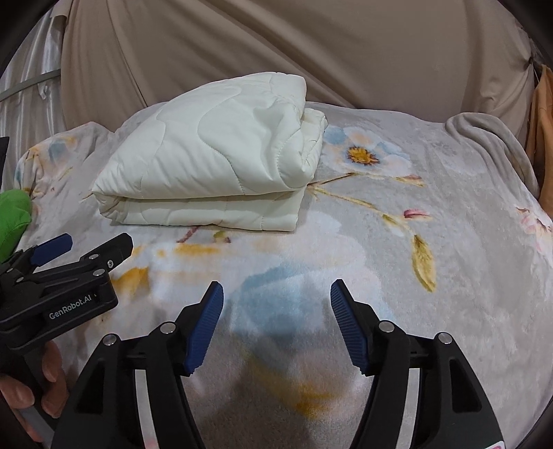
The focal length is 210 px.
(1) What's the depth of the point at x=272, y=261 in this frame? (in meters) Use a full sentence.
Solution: The distance between the lens and the point at x=272, y=261 is 0.179 m.
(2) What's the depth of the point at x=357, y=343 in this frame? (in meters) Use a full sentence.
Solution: The distance between the lens and the point at x=357, y=343 is 0.074 m.
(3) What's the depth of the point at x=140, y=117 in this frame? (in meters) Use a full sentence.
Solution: The distance between the lens and the point at x=140, y=117 is 0.462 m.
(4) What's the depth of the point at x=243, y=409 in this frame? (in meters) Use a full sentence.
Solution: The distance between the lens and the point at x=243, y=409 is 0.091 m.
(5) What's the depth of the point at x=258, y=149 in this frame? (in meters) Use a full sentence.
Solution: The distance between the lens and the point at x=258, y=149 is 0.159 m.
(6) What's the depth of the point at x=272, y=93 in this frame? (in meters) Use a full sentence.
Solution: The distance between the lens and the point at x=272, y=93 is 0.200 m.
